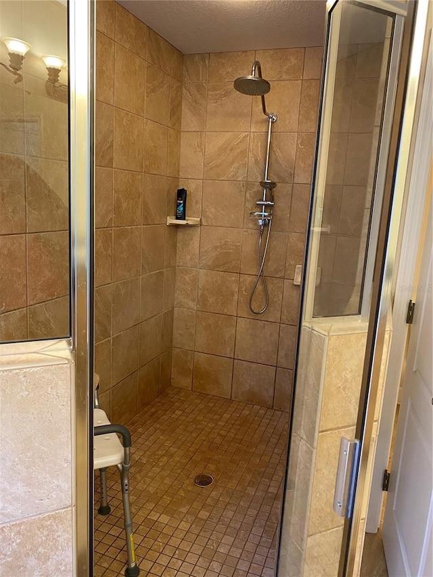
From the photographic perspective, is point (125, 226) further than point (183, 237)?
No

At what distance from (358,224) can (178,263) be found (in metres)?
2.24

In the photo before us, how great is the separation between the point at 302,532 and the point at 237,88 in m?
2.11

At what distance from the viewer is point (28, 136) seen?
1.42 meters

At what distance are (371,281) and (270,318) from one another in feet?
7.21

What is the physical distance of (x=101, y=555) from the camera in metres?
1.71

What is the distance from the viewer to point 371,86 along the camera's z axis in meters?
0.97

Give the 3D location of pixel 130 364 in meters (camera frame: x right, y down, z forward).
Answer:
(-0.54, 0.48, 2.70)

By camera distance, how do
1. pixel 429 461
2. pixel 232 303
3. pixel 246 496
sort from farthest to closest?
pixel 232 303
pixel 246 496
pixel 429 461

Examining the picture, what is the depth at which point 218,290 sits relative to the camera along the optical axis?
3102 millimetres

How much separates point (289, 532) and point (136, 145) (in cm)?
209

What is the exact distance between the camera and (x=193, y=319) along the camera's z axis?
3.20 m

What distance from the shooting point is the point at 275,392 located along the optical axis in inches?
120

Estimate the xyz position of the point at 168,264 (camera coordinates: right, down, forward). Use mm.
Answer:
(-337, -168, 3066)

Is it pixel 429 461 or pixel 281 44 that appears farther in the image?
pixel 281 44

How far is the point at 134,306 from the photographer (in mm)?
2691

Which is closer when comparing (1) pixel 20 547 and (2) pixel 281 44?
(1) pixel 20 547

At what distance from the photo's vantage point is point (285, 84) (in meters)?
2.72

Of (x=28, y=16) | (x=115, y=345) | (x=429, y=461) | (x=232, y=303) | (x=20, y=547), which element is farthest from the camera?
(x=232, y=303)

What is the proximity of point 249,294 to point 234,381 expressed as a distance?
65 cm

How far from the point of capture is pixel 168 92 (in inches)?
109

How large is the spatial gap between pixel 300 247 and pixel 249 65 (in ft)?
3.98

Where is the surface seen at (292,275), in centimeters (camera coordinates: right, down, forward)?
(51, -9, 290)
